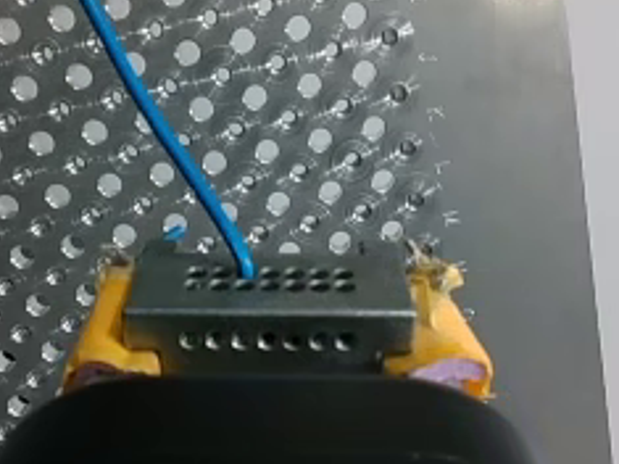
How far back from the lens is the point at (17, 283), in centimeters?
Maybe 30.1 centimeters.

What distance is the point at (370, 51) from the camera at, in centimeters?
28.3 centimeters or so.

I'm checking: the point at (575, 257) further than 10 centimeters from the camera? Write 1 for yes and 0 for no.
1

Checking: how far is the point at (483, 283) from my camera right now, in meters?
Roughly 0.309 meters from the viewpoint.

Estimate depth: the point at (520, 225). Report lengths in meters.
About 0.304 meters.

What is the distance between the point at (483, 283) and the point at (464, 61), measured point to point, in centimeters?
My estimate is 8.5 centimeters.

